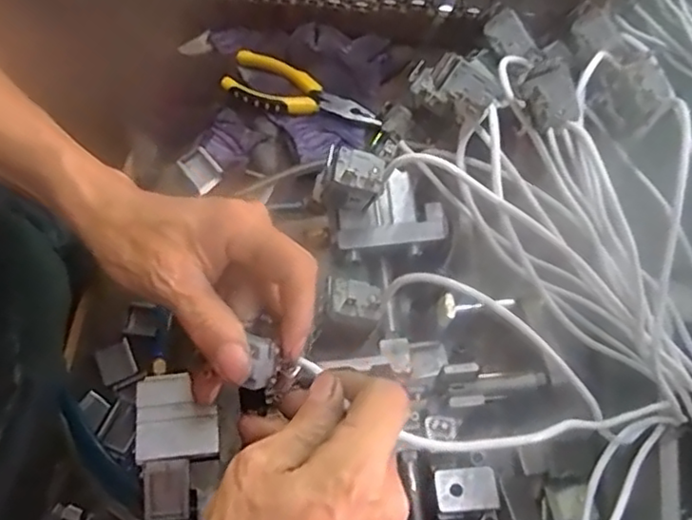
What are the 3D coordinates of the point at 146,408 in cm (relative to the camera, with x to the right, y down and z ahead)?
(-12.5, 9.3, 40.5)

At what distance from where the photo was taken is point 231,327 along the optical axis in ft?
0.996

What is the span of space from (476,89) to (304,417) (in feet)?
0.715

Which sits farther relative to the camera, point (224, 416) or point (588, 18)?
point (588, 18)

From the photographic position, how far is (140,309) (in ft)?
1.635

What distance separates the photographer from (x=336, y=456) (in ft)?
0.818

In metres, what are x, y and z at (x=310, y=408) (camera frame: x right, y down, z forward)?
(-0.016, 0.066, 0.290)

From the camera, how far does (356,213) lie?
17.12 inches

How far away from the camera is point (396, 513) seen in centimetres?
25.9

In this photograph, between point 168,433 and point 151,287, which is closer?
point 151,287

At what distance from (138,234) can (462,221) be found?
23.2 centimetres

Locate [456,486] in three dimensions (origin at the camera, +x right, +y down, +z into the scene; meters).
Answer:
(0.061, 0.125, 0.361)

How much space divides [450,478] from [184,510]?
15.6 centimetres

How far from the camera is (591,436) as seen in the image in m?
0.453

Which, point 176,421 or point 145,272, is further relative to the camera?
point 176,421

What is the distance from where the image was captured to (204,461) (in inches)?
15.35

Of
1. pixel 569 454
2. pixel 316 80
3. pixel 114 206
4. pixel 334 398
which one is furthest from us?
pixel 316 80

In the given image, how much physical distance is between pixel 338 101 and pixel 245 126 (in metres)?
0.083

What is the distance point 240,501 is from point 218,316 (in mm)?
89

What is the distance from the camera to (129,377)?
18.64 inches

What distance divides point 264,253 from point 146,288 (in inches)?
2.34

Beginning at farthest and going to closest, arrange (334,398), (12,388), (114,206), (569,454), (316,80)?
(316,80)
(569,454)
(12,388)
(114,206)
(334,398)

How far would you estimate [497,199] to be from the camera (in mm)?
367
